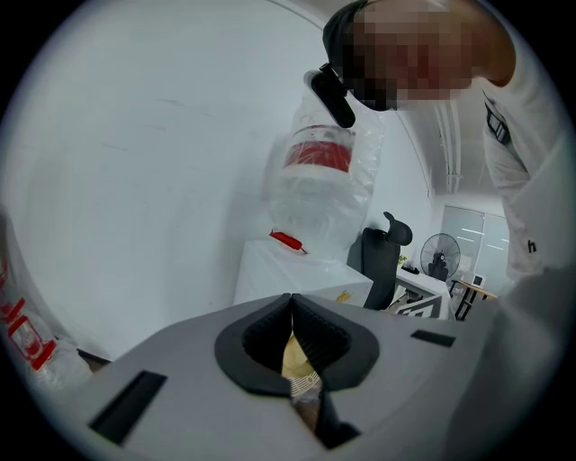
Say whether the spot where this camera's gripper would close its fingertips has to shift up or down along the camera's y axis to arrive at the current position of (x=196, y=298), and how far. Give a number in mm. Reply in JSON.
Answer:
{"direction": "down", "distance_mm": 173}

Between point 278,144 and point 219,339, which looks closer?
point 219,339

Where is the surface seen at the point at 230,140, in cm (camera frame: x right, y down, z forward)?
(-16.6, -25.0, 33.3)

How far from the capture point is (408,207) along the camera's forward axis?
1.029 metres

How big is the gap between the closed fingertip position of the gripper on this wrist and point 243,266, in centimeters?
31.9

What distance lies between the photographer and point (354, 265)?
27.36 inches

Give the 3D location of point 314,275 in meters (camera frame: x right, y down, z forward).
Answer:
(0.053, 0.097, 0.270)

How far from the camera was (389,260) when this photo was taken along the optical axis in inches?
30.87

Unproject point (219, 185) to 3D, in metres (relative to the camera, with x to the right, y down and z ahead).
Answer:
(-0.194, -0.118, 0.346)

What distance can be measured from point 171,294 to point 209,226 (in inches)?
10.13

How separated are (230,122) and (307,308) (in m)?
0.469

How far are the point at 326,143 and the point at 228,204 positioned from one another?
0.297m

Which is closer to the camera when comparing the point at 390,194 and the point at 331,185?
the point at 331,185

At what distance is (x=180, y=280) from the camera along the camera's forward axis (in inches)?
13.02

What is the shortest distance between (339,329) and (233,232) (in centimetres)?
38.2

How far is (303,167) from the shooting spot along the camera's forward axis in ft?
0.866

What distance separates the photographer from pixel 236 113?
317mm

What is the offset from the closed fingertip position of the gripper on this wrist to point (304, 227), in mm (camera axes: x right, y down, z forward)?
(24, -55, 163)

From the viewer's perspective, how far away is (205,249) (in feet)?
1.167

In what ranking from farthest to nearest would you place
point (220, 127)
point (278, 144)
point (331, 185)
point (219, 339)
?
point (278, 144)
point (220, 127)
point (331, 185)
point (219, 339)

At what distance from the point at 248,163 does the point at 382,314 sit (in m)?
0.428

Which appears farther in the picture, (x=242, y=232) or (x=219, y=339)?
(x=242, y=232)

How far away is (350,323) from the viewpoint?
62 millimetres

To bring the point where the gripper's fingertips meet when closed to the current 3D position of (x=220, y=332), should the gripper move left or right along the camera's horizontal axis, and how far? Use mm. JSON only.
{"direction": "left", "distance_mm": 42}

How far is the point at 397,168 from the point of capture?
802 millimetres

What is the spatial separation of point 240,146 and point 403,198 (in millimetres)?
1257

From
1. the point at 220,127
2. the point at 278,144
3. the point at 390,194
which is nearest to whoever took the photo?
the point at 220,127
